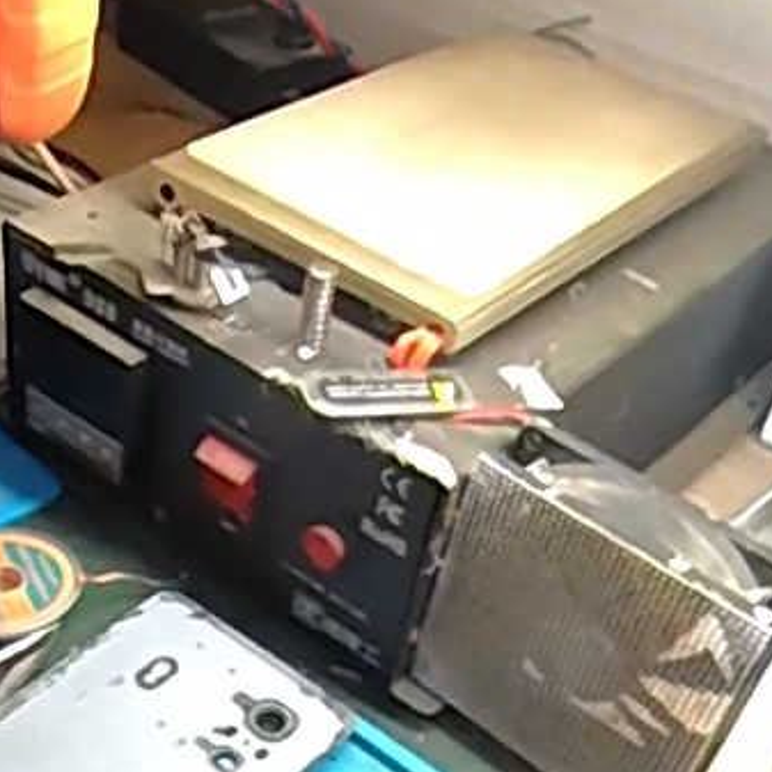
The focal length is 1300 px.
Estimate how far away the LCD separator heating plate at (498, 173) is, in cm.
41.6
